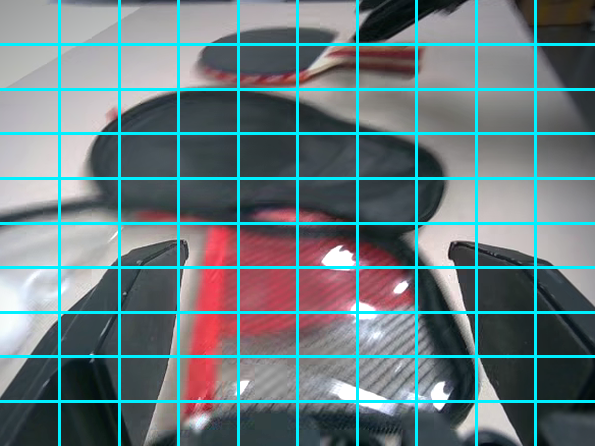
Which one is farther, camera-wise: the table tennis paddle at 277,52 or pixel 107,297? the table tennis paddle at 277,52
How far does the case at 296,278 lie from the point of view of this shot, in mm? 207 mm
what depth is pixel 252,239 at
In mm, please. 222 mm
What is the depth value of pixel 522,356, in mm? 75 mm
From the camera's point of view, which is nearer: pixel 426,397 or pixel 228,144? pixel 426,397
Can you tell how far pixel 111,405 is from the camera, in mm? 62 mm
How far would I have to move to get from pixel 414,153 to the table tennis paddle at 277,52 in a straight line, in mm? 245 mm
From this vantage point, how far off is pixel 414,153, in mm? 292 mm
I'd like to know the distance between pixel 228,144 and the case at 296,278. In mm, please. 150 mm
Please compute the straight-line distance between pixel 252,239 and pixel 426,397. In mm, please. 115 mm
